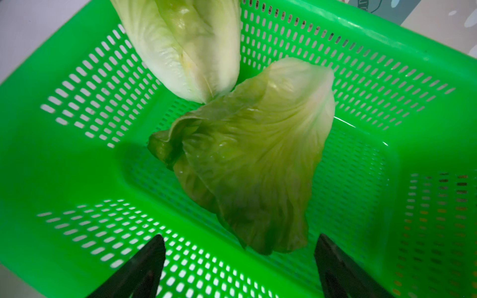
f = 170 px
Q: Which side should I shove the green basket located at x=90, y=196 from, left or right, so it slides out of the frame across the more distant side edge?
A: left
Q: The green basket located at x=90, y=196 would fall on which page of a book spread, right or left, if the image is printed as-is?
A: left
